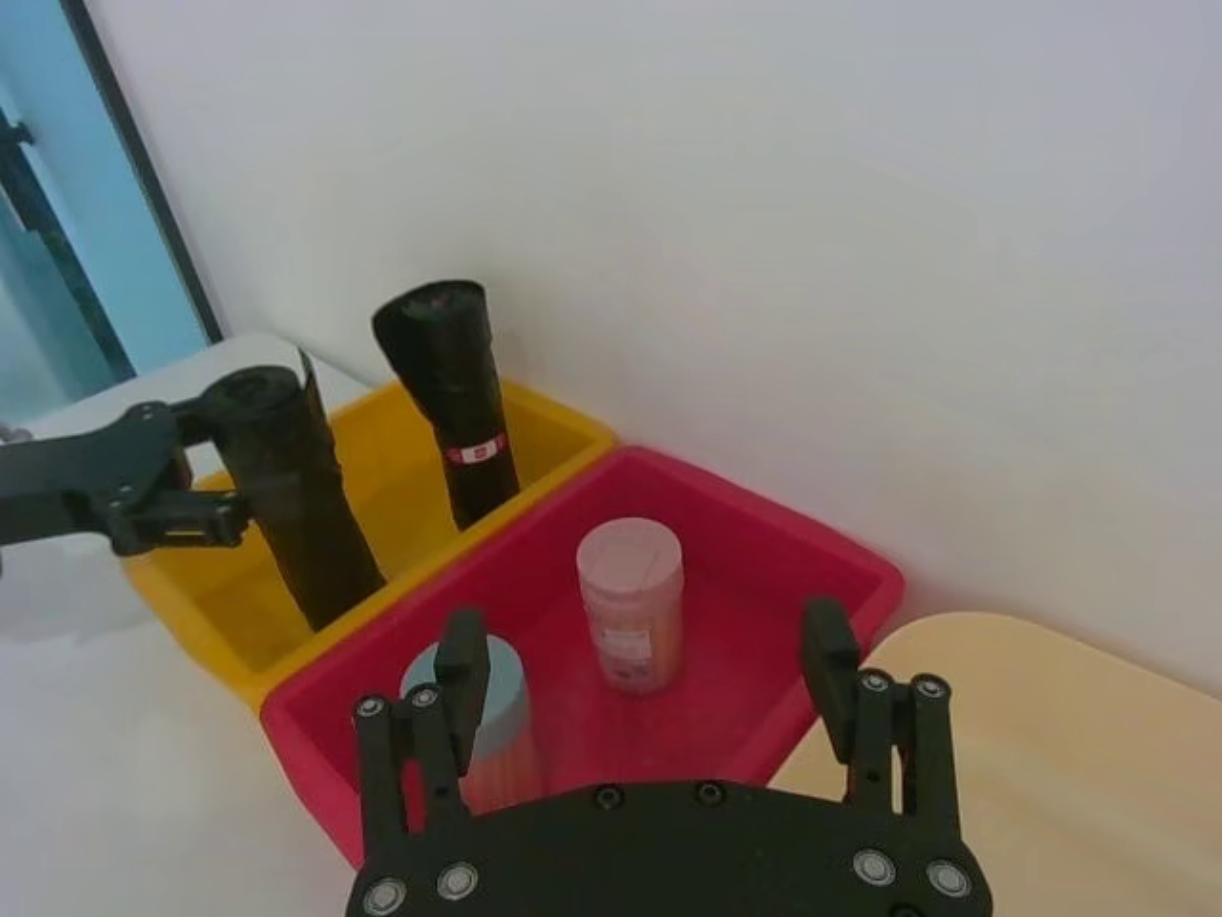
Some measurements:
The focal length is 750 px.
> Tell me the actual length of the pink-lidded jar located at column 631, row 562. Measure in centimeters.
Roughly 8.6cm
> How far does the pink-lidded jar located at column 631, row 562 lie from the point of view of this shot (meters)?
Roughly 0.345m
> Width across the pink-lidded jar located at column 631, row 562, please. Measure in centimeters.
Roughly 4.4cm
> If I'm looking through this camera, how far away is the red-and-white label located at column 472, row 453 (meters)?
Roughly 0.434m
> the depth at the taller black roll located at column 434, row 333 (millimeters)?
Roughly 385mm
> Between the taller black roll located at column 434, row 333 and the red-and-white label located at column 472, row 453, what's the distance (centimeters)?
Roughly 7.9cm
